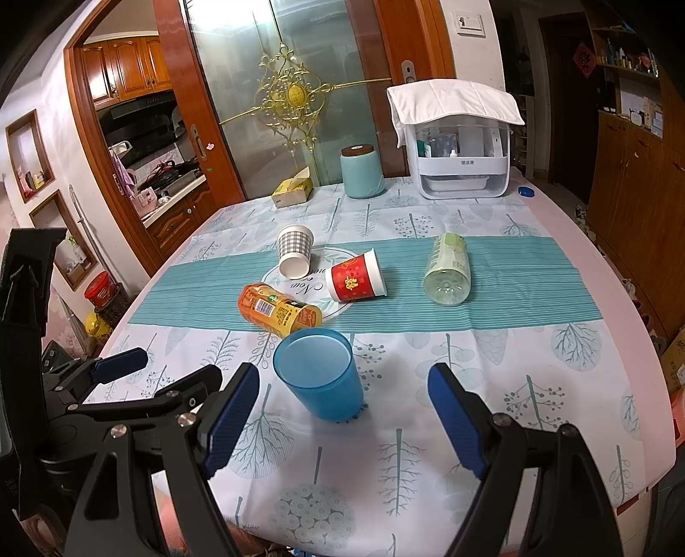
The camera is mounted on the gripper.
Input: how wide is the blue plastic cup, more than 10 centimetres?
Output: No
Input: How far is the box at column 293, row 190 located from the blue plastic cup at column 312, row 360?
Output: 61.8 centimetres
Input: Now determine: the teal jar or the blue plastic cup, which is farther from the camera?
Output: The teal jar
